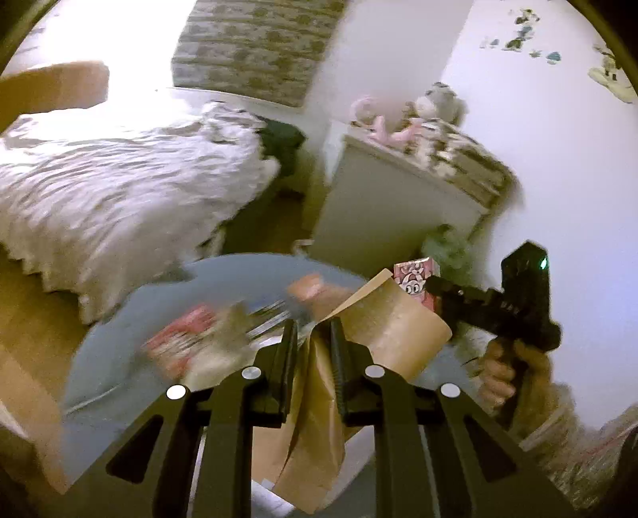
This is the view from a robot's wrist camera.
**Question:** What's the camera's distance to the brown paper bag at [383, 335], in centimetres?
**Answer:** 12.1 cm

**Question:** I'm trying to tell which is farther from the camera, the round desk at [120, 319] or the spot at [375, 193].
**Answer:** the spot at [375, 193]

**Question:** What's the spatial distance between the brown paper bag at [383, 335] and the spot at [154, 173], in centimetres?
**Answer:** 74.6 cm

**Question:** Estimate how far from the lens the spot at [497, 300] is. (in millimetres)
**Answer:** 185 mm

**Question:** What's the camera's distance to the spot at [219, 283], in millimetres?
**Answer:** 324 mm

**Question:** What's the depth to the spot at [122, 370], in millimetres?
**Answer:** 175 mm

